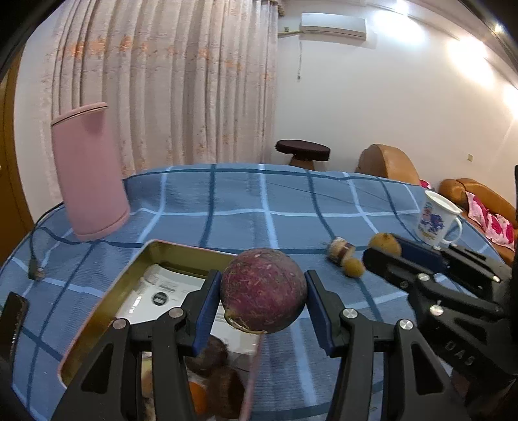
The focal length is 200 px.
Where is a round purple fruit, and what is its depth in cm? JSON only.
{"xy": [264, 295], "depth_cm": 8.9}
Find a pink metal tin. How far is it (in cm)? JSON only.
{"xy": [181, 251], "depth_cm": 21.3}
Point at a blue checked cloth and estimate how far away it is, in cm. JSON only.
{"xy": [259, 201], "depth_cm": 38.6}
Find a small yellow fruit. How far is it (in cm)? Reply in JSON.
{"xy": [354, 267], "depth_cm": 23.7}
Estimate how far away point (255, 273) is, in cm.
9.5
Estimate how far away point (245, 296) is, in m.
0.09
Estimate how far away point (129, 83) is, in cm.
67.2
